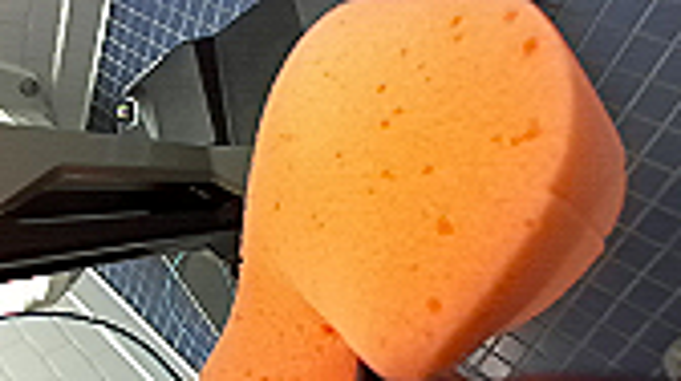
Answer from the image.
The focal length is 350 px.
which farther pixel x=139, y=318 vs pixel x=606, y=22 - Pixel x=139, y=318
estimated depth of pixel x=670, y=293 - 523 mm
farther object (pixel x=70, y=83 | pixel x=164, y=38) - Pixel x=70, y=83
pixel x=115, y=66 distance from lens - 1021 mm
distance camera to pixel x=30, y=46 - 951 mm
